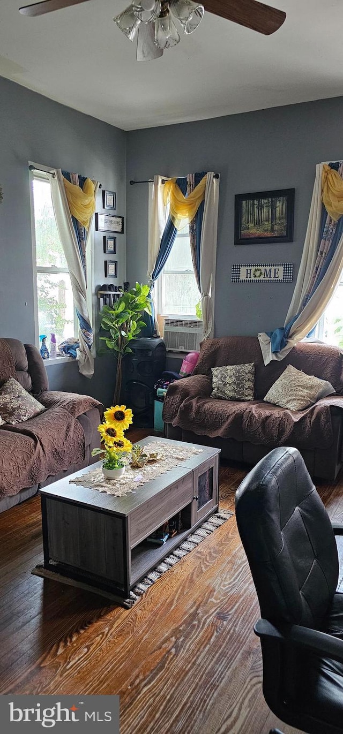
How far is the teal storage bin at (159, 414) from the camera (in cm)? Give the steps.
Endpoints: (158, 400), (158, 432)
Real size ≈ 30.7 cm
Size in pixels = 432 - 400 = 32 px
Focal length ≈ 520 px
Depth = focal length · real size / size in pixels = 520 · 30.7 / 32 = 498.9 cm
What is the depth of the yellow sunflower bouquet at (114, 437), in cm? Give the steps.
Endpoints: (123, 405), (107, 479)
Real size ≈ 37.5 cm
Size in pixels = √((123 - 107)² + (479 - 405)²) = 76 px
Depth = focal length · real size / size in pixels = 520 · 37.5 / 76 = 256.6 cm
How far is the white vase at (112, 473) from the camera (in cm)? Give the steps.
Endpoints: (102, 472), (124, 471)
Real size ≈ 11.6 cm
Size in pixels = √((124 - 102)² + (472 - 471)²) = 22 px
Depth = focal length · real size / size in pixels = 520 · 11.6 / 22 = 274.2 cm
